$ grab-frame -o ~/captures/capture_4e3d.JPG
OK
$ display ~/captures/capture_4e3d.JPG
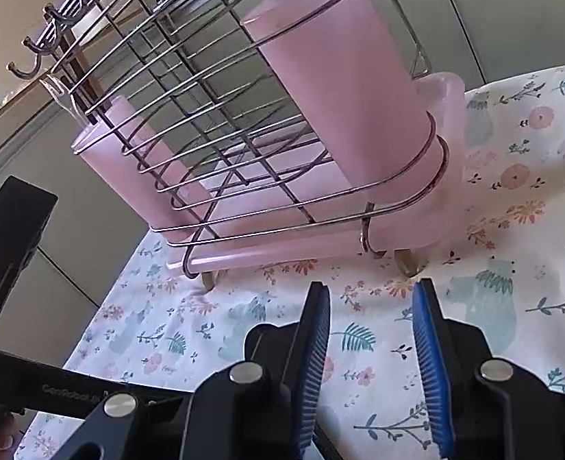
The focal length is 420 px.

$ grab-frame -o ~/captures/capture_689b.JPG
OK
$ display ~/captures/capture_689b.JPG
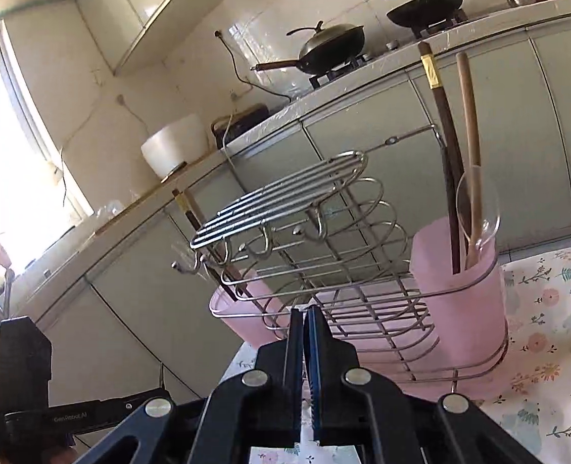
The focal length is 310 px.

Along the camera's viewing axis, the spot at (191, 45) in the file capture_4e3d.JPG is 116.0 cm out.
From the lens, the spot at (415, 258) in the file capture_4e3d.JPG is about 25.1 cm away.
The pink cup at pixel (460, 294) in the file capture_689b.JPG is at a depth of 16.0 cm.
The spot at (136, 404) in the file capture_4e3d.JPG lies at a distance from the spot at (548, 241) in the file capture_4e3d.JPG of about 20.2 cm.
